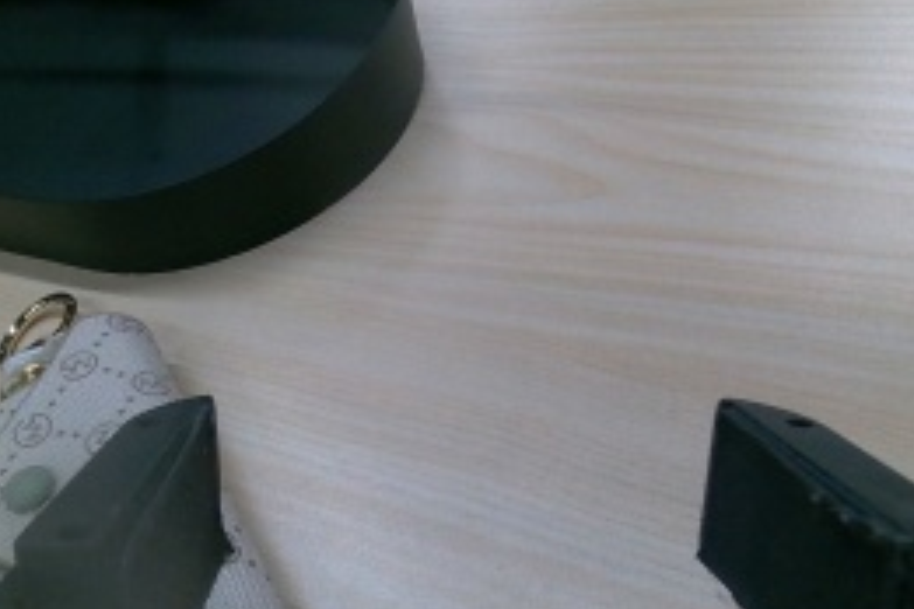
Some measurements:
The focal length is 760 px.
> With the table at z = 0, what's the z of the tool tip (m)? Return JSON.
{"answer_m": 0.052}
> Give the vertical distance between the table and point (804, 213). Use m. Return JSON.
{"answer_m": 0.000}
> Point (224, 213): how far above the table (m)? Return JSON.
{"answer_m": 0.016}
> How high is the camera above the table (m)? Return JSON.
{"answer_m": 0.148}
